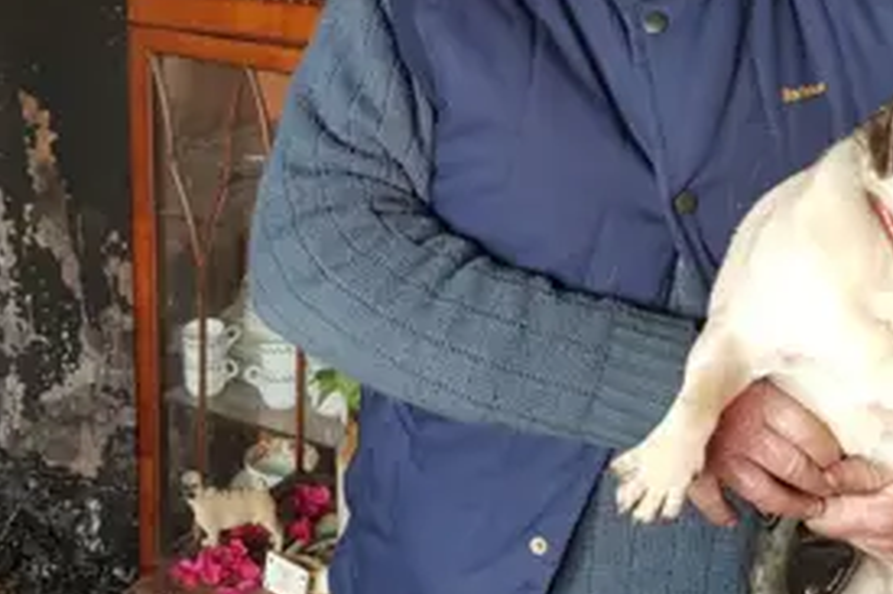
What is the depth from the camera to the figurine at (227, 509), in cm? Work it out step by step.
Opposite edges: (187, 505), (276, 505)
Physical size parallel to the image plane ≈ 13.8 cm
Size in the image = 276 - 187 = 89 px
Focal length ≈ 1600 px
Depth = focal length × physical size / size in the image = 1600 × 13.8 / 89 = 248.1 cm
